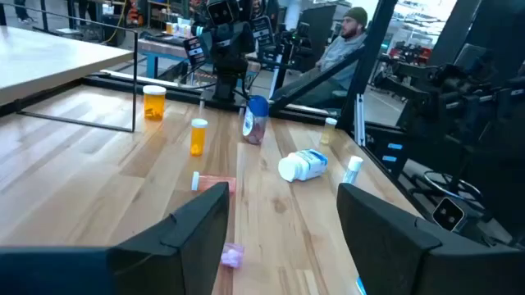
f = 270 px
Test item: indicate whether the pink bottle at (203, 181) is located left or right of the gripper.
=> From what I can see, left.
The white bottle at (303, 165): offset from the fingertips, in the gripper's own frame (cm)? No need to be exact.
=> You'd move 6 cm right, 12 cm down and 32 cm forward.
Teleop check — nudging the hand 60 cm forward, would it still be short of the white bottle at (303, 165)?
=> nope
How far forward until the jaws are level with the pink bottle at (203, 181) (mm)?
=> About 268 mm, forward only.
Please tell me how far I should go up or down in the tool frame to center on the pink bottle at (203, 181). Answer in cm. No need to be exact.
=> The gripper's vertical error to the pink bottle at (203, 181), expressed in its own frame, is 13 cm down.
